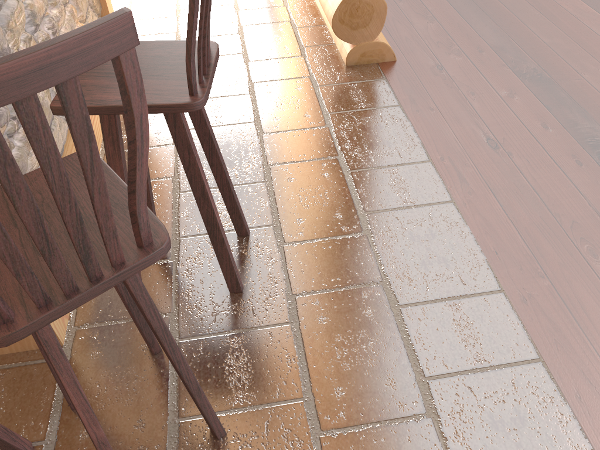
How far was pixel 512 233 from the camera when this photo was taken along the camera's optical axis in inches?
86.5

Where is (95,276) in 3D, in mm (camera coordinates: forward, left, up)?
(964, 380, -95)

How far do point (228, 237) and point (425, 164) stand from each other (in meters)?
1.03

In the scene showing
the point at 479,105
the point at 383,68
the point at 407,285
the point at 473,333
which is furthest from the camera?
the point at 383,68

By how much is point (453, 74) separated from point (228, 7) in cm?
184

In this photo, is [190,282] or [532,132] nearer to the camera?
[190,282]

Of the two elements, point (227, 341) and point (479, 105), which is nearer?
point (227, 341)

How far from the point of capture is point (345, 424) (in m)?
1.63

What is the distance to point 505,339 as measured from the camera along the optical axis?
6.02ft

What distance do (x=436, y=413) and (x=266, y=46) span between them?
265 centimetres

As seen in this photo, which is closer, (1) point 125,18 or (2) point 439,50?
(1) point 125,18

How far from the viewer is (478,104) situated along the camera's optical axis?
2.91 meters

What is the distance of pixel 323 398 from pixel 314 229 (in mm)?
773

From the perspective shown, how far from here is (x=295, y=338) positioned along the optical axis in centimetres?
186

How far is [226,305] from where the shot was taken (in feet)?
6.48

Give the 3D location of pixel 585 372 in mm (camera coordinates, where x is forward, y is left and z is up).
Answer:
(1734, -953, -494)

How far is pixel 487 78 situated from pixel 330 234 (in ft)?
5.29

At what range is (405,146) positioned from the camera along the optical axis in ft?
8.71

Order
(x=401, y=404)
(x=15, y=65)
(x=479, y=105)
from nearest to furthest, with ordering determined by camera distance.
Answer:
(x=15, y=65) < (x=401, y=404) < (x=479, y=105)

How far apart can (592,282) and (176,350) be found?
1.60 meters

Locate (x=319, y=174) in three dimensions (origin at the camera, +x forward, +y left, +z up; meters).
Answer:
(2.51, -0.09, 0.24)

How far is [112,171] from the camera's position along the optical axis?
1199mm

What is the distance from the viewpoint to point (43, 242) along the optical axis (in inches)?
32.4
